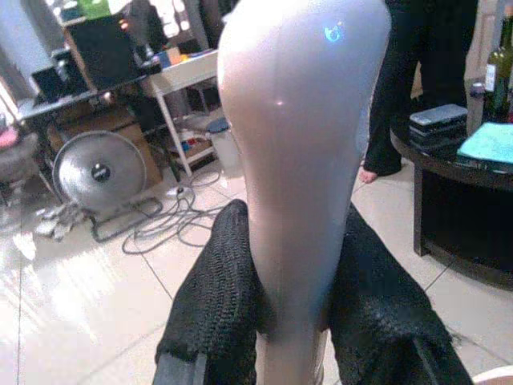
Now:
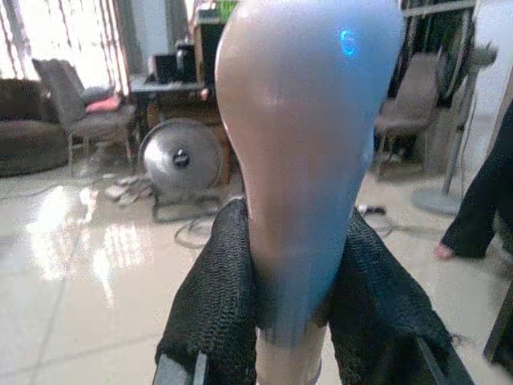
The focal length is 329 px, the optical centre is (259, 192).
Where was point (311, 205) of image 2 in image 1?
moved
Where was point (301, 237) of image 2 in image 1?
moved
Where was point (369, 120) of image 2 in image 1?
moved
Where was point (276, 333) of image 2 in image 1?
on the gripper
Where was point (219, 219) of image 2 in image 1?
on the gripper
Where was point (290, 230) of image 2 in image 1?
moved
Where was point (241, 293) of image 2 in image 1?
on the gripper
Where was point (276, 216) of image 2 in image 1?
moved
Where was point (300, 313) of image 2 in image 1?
on the gripper
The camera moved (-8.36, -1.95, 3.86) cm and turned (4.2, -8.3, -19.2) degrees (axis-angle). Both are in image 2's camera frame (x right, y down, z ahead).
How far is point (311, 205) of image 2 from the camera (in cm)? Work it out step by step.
In image 1: it moved, so can't triangulate
Depth by eye ≈ 5.8 cm
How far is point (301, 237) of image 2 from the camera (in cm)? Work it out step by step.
In image 1: it moved, so can't triangulate
Depth by eye ≈ 6.2 cm
